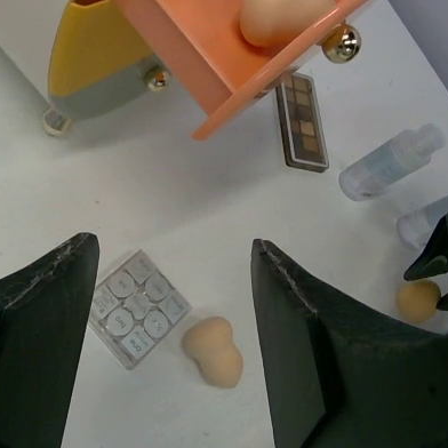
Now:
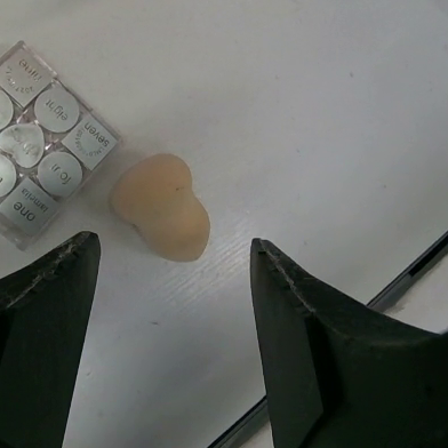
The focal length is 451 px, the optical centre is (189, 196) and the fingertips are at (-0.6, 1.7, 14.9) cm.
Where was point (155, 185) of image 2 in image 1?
[212, 333]
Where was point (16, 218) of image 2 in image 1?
[130, 349]
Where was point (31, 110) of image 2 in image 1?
[143, 287]
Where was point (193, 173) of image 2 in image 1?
[233, 329]
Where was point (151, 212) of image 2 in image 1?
[206, 349]
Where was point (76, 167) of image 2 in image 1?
[165, 321]
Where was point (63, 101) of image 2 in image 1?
[160, 282]
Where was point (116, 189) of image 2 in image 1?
[186, 335]
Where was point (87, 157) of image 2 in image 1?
[171, 315]
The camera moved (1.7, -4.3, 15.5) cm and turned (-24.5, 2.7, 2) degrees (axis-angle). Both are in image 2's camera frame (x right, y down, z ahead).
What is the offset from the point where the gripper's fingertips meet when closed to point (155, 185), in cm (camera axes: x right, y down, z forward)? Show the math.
In image 1: (212, 333)
Lens distortion: small
Without the rotation = (212, 333) rotated by (24.5, -2.7, -2) degrees = (191, 135)
Parallax in y = 135 - 185 = -50 px
Pixels from centre = 135 - 196 = -61 px
Depth = (focal length * move down - pixels from centre * move ahead) / parallax = (451 * (-4.3) - (-61) * 15.5) / (-50) = (-1939.3 - (-945.5)) / (-50) = -993.8 / (-50) = 19.9 cm
Right of the camera = (x - centre x) * depth / focal length = (155 - 189) * 19.9 / 451 = -1.5 cm
Down from the camera = (y - centre y) * depth / focal length = (185 - 196) * 19.9 / 451 = -0.5 cm
From the fingertips = (right, down, depth) - fingertips = (-1.5, -0.5, 19.9) - (-0.6, 1.7, 14.9) = (-0.9, -2.2, 5.0) cm
Would the fingertips close on that exact spot? no
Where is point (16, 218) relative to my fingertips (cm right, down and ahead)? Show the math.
In image 1: (130, 349)
Lens distortion: small
Without the rotation = (130, 349) rotated by (24.5, -2.7, -2) degrees = (113, 153)
Parallax in x = 113 - 16 = 97 px
Pixels from centre = 113 - 189 = -76 px
Depth = (focal length * move right - pixels from centre * move ahead) / parallax = (451 * 1.7 - (-76) * 15.5) / 97 = (766.7 - (-1178)) / 97 = 1944.7 / 97 = 20.0 cm
Right of the camera = (x - centre x) * depth / focal length = (16 - 189) * 20.0 / 451 = -7.7 cm
Down from the camera = (y - centre y) * depth / focal length = (218 - 196) * 20.0 / 451 = 1.0 cm
From the fingertips = (right, down, depth) - fingertips = (-7.7, 1.0, 20.0) - (-0.6, 1.7, 14.9) = (-7.1, -0.7, 5.1) cm
Would the fingertips close on that exact spot? no
